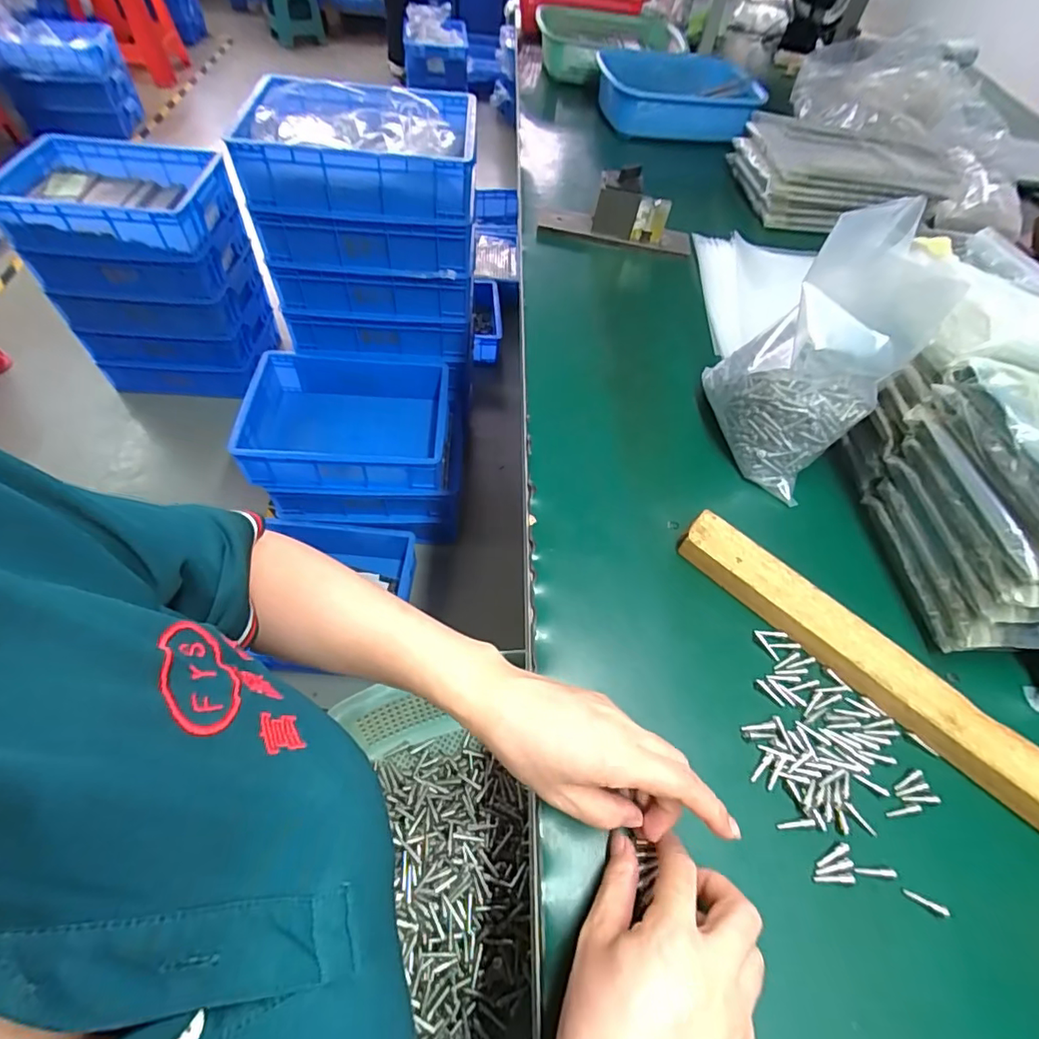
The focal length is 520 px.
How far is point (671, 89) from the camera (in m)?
0.893
